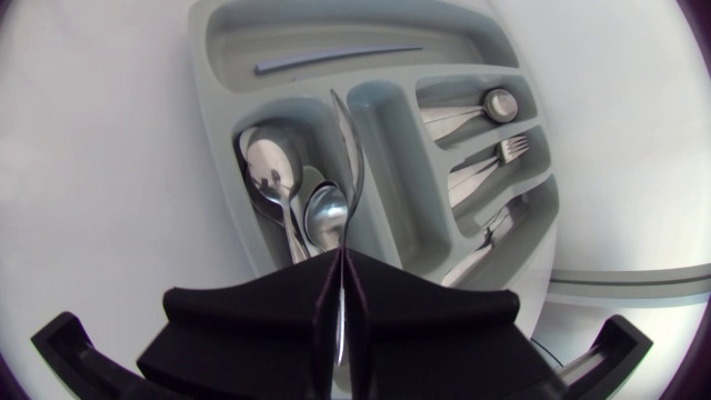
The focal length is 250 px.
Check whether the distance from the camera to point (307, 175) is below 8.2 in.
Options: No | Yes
Yes
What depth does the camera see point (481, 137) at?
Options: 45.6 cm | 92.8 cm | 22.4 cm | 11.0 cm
22.4 cm
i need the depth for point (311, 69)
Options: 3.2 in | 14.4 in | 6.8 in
6.8 in
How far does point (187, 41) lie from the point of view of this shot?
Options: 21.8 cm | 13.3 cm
13.3 cm
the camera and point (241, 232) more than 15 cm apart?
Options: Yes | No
No
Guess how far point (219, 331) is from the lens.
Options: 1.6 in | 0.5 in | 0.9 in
1.6 in
